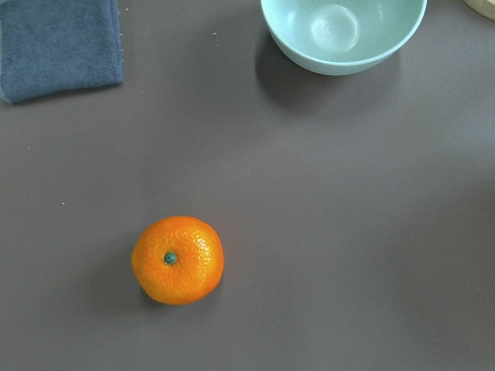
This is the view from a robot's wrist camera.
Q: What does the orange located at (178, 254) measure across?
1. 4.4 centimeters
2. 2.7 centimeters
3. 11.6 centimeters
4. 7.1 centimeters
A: 4. 7.1 centimeters
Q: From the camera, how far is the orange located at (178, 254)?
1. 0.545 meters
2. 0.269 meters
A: 2. 0.269 meters
